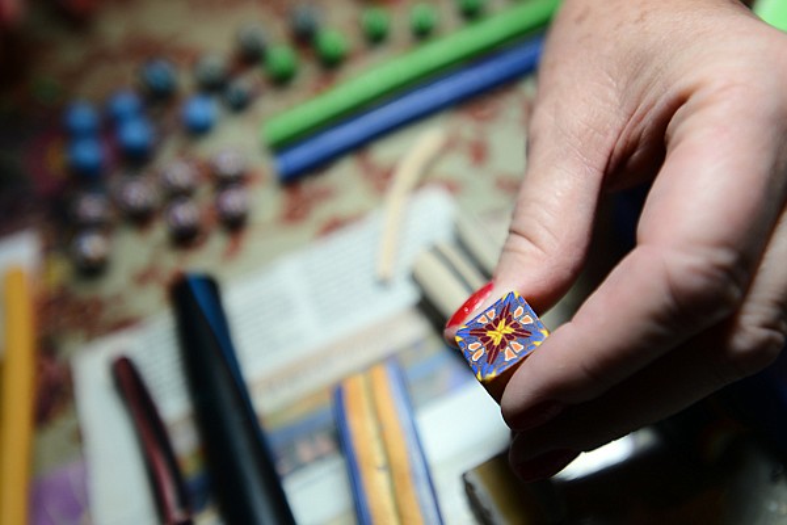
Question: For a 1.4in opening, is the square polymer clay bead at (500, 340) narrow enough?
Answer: yes

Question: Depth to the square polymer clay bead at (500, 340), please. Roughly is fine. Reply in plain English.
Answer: Measured from the camera, the square polymer clay bead at (500, 340) is 7in away.

